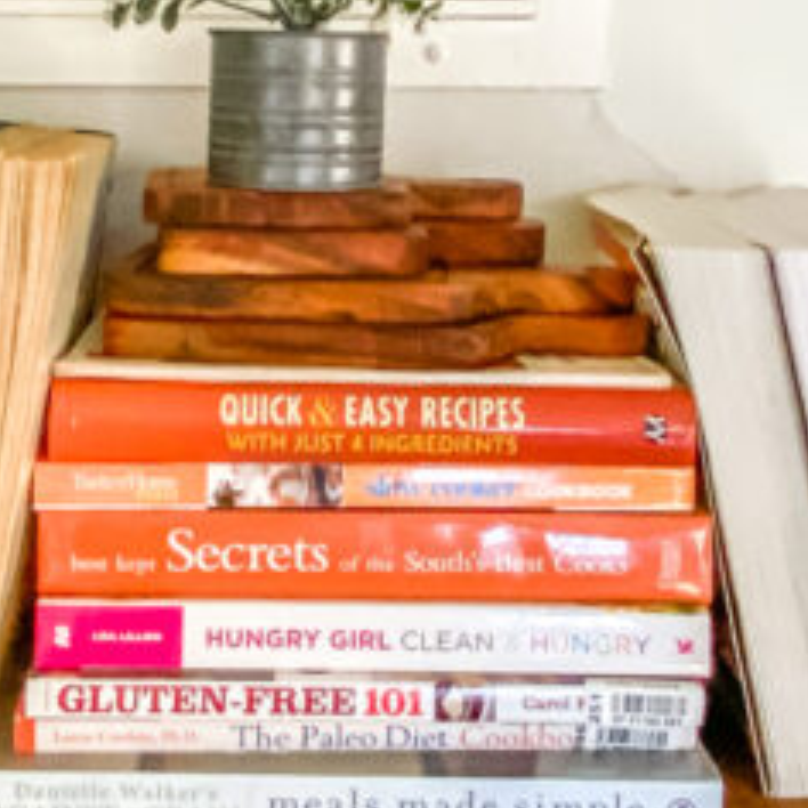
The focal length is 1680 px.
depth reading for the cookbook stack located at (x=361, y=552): 56.4 cm
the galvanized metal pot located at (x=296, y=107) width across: 5.9 cm
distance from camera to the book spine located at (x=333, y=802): 55.5 cm
